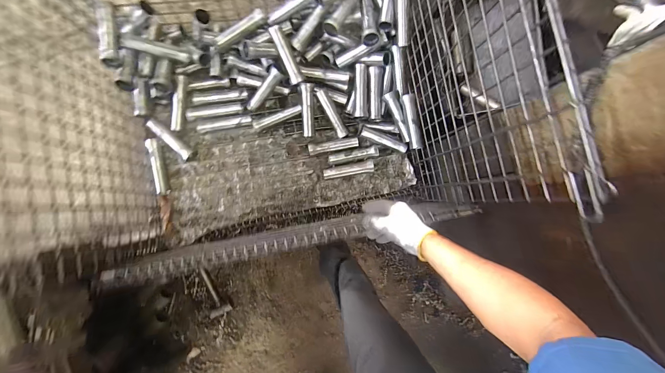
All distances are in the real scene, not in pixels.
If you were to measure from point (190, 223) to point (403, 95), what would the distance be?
0.865 metres

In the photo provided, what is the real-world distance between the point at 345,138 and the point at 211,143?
1.577ft

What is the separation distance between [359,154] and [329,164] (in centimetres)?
11.3

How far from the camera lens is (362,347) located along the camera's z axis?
2.035 feet

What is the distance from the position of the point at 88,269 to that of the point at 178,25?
0.771 metres

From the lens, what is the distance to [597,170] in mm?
437

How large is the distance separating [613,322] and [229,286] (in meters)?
1.104

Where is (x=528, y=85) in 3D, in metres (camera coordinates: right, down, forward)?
(0.352, -0.181, 0.519)

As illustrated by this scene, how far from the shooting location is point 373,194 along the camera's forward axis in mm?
1089

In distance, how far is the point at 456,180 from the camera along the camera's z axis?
2.777 feet

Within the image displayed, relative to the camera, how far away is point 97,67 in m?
0.791

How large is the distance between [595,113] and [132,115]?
1.162 meters

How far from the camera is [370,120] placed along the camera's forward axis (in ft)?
3.425

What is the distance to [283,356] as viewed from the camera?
1.146 meters

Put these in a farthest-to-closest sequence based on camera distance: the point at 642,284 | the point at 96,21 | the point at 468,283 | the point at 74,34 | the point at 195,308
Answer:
the point at 195,308
the point at 96,21
the point at 74,34
the point at 642,284
the point at 468,283

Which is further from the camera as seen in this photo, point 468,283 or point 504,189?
point 504,189

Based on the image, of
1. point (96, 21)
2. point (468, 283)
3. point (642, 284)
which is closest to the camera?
point (468, 283)

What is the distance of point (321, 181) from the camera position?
1080 millimetres

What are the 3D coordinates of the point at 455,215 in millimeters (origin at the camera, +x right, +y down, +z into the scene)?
(326, 78, 767)

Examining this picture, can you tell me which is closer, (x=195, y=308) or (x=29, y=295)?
(x=29, y=295)

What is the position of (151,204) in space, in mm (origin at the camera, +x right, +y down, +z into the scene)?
(-610, 61, 979)

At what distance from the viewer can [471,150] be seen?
737mm

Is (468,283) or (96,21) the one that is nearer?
(468,283)
